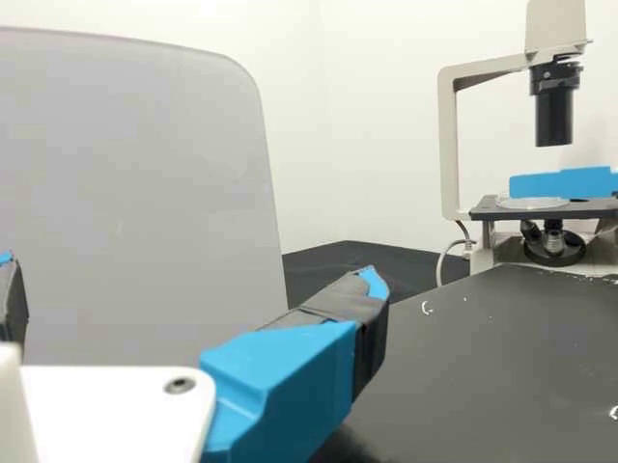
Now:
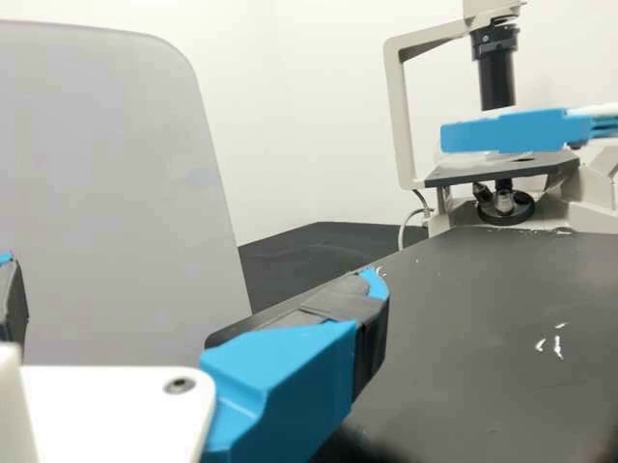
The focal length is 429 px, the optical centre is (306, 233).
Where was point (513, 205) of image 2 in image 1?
[563, 247]
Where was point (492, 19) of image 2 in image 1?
[555, 56]
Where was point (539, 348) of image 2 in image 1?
[612, 416]
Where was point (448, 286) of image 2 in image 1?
[503, 333]
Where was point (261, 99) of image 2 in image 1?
[301, 115]
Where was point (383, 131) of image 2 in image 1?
[423, 156]
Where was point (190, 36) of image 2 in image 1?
[239, 49]
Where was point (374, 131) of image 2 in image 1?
[413, 155]
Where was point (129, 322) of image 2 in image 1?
[177, 340]
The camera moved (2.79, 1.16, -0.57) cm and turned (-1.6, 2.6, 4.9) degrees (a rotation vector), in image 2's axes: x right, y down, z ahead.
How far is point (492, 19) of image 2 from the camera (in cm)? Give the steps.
Match in image 1: (555, 56)
Lens distortion: small
Without the rotation = (555, 56) rotated by (1.6, -2.6, -4.9) degrees = (516, 27)
Disparity in x = 516 − 492 = 24 px
Pixels from centre = 516 − 306 = 210 px
Depth = (focal length × move right − pixels from centre × move ahead) / disparity = (429 × 2.79 − 210 × (-0.57)) / 24 = (1196.91 − (-119.7)) / 24 = 1316.61 / 24 = 54.9 cm
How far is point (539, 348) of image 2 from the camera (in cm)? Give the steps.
Match in image 1: (612, 416)
Lens distortion: too large to triangulate
Depth ≈ 24.8 cm
